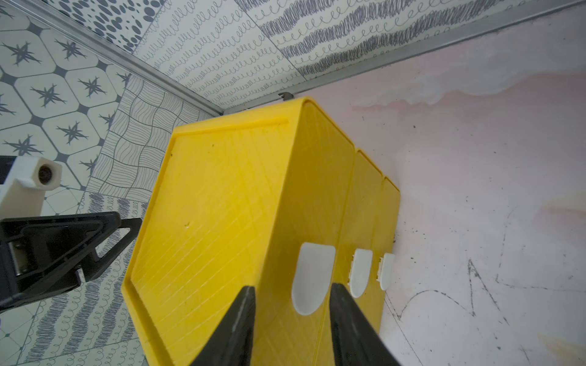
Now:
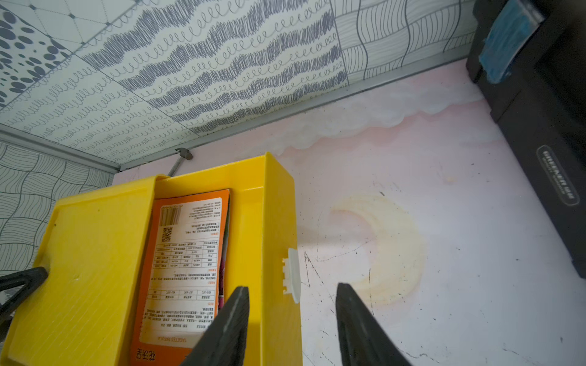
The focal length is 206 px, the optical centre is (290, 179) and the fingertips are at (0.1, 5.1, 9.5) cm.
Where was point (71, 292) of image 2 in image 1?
[181, 242]
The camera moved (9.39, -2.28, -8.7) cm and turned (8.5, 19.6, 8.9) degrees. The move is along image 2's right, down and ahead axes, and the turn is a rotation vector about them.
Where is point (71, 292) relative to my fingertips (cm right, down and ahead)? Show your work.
In image 1: (181, 242)
Lens distortion: small, but non-square pixels can throw off triangulation
Estimated depth ~ 20.9 cm
Right of the camera ~ -22.3 cm
Down from the camera ~ 10.7 cm
From the fingertips = (right, down, depth) - fingertips = (-22.3, 10.7, 20.9) - (0.1, 5.1, 9.5) = (-22.4, 5.6, 11.4) cm
Between the fingers? no
